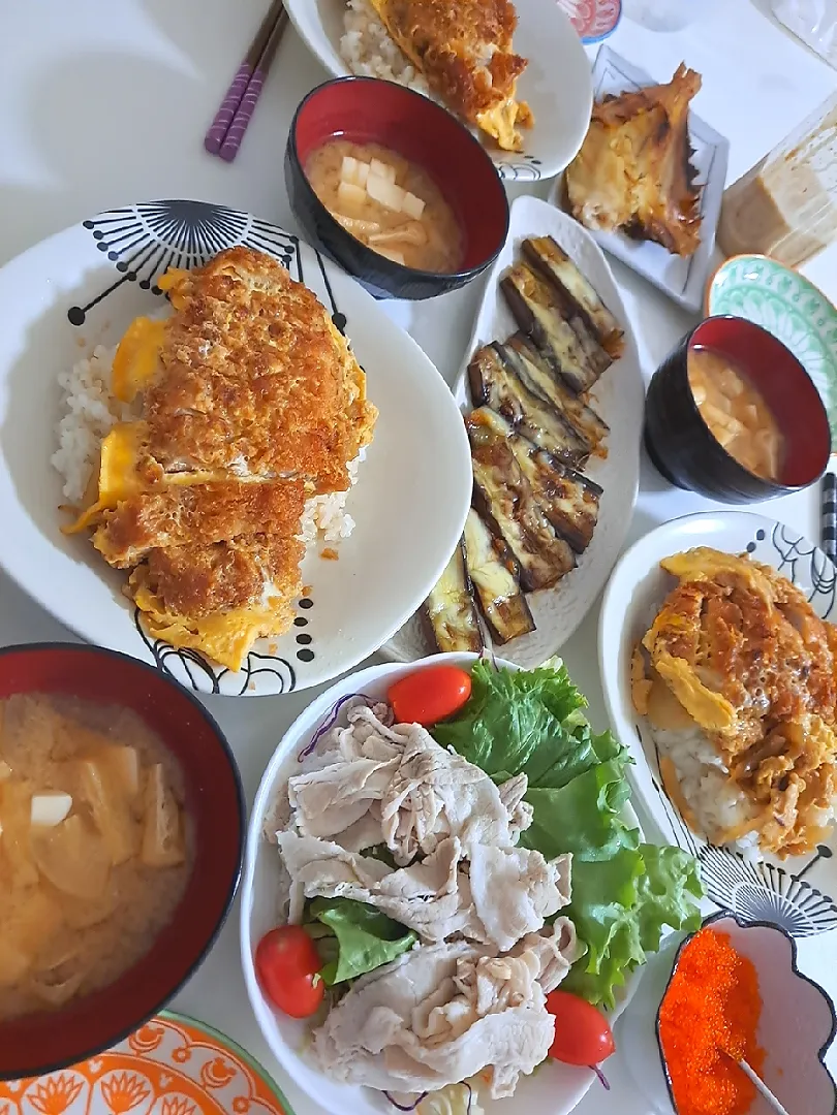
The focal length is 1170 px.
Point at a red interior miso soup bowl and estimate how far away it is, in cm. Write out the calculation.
Location: (419, 149)
Endpoints: (309, 95), (488, 264)
Apparent size = √((488 - 309)² + (264 - 95)²) = 246 px
True size ≈ 12.2 cm
Depth = focal length · true size / apparent size = 1170 · 12.2 / 246 = 58.0 cm
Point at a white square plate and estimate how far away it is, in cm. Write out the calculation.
Location: (710, 204)
Endpoints: (614, 51), (694, 309)
Apparent size = √((694 - 614)² + (309 - 51)²) = 270 px
True size ≈ 16.9 cm
Depth = focal length · true size / apparent size = 1170 · 16.9 / 270 = 73.2 cm
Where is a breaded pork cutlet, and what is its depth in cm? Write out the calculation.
Location: (226, 451)
Endpoints: (186, 645), (264, 254)
Apparent size = √((264 - 186)² + (645 - 254)²) = 399 px
True size ≈ 15.8 cm
Depth = focal length · true size / apparent size = 1170 · 15.8 / 399 = 46.3 cm
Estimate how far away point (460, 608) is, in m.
0.54
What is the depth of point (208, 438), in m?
0.45
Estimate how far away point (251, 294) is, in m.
0.48
